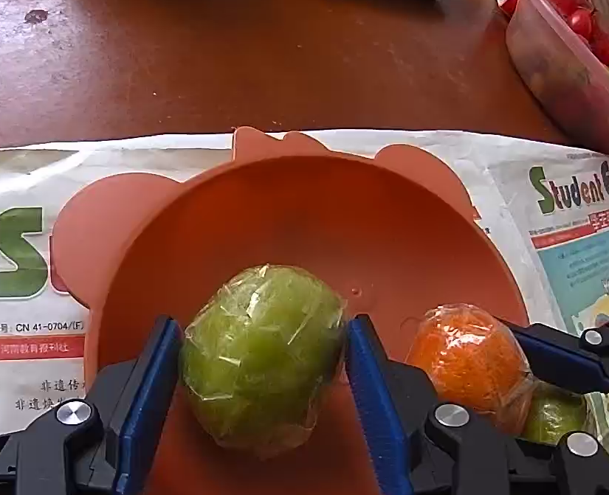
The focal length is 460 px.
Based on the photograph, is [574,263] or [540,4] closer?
[574,263]

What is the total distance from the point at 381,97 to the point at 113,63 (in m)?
0.14

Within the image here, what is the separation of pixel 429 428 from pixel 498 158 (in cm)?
21.2

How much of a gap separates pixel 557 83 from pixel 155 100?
29.3 centimetres

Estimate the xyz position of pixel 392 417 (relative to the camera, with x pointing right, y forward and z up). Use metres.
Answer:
(0.018, 0.084, -0.033)

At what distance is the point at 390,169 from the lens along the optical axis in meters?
0.17

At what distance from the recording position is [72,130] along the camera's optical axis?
0.16 meters

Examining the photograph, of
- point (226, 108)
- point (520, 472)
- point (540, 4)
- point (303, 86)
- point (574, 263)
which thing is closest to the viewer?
point (520, 472)

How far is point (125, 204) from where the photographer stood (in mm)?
126

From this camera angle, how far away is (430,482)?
0.07m

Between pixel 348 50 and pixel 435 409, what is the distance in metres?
0.23

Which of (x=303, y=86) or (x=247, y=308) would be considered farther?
(x=303, y=86)

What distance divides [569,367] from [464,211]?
0.08 meters

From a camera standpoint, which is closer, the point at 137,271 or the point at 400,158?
the point at 137,271

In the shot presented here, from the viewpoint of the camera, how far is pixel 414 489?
0.07m

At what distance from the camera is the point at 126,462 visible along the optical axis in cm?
7.0

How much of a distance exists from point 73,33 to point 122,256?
0.454 ft

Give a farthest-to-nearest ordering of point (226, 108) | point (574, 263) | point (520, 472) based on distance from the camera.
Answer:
point (574, 263)
point (226, 108)
point (520, 472)

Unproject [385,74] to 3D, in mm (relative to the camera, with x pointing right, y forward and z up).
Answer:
(50, 255, 102)

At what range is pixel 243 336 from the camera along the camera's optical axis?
0.10 m

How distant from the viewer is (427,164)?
18.6 centimetres

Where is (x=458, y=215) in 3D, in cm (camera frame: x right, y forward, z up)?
(6.2, 17.7, 1.2)

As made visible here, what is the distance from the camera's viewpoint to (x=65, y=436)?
68 millimetres
